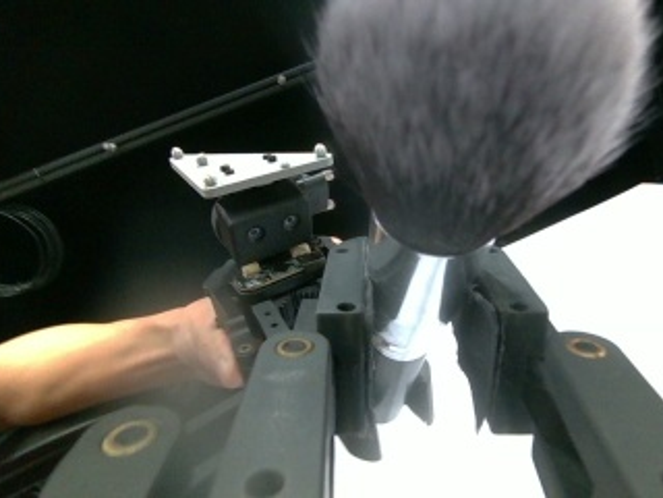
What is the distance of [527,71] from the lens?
0.050 metres

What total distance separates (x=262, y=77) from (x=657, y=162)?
1005mm

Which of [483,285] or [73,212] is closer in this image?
[483,285]

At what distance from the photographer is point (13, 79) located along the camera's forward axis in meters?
1.022

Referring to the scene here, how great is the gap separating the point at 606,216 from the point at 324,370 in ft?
1.669

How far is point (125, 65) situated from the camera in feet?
3.439

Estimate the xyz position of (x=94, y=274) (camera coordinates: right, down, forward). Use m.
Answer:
(-0.574, 0.063, 1.150)

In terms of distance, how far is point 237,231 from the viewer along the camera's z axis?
21.7 cm

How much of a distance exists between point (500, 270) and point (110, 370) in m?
0.345

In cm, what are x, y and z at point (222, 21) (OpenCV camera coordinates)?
(-24.8, -52.4, 105.8)

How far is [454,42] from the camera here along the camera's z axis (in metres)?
0.050

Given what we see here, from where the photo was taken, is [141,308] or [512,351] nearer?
[512,351]

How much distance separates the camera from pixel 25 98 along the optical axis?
1.035 m

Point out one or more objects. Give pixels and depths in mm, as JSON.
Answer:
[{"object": "silver ferrule", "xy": [405, 301], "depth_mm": 88}, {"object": "bristles", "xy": [483, 115], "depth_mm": 53}]

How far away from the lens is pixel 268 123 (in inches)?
44.49

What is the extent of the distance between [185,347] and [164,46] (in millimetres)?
942

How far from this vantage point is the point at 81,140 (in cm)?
107.5

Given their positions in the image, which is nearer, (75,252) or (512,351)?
(512,351)
